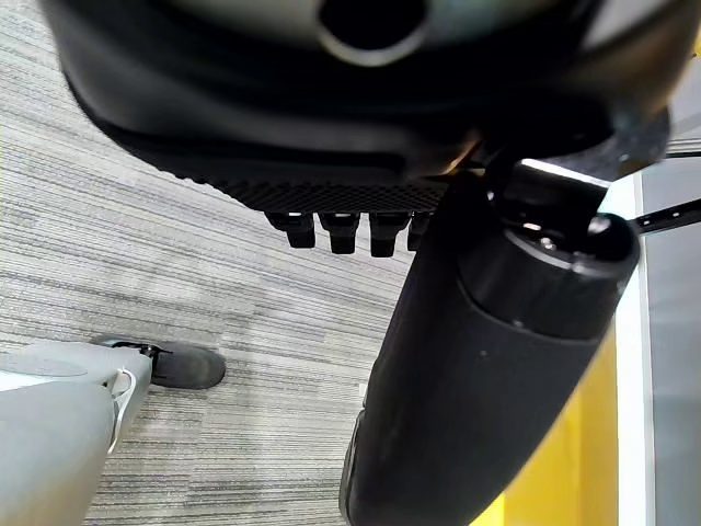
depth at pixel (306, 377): 0.628 metres
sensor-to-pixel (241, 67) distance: 0.049 metres
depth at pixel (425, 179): 0.070 metres
